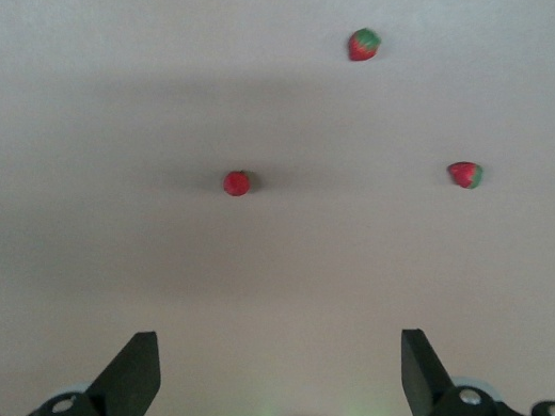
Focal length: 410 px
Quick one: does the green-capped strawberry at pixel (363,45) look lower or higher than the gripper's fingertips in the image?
The green-capped strawberry at pixel (363,45) is higher in the image.
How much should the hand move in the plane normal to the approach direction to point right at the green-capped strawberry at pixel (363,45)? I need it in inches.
Move 2.8 inches right and 6.9 inches up.
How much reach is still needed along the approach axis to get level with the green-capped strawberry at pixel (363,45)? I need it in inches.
About 11.6 inches, forward only.
